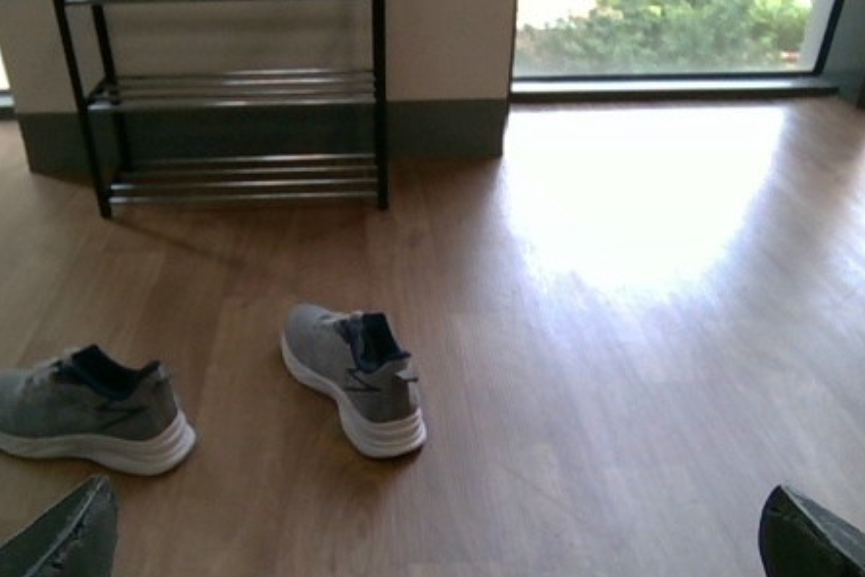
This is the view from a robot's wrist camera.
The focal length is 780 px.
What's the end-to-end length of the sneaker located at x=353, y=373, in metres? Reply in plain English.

It's 0.199 m long.

